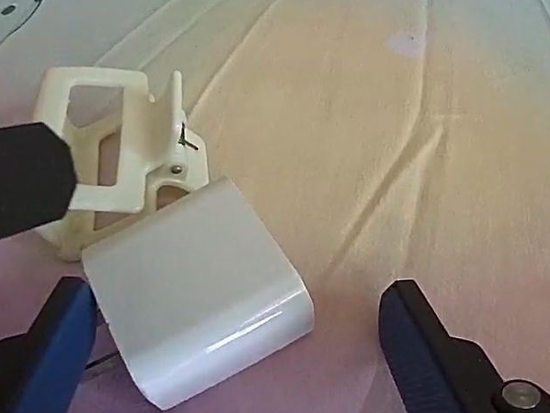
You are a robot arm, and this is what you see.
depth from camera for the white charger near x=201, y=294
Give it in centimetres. Approximately 11.4 centimetres.
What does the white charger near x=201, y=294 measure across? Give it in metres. Approximately 0.041 metres.
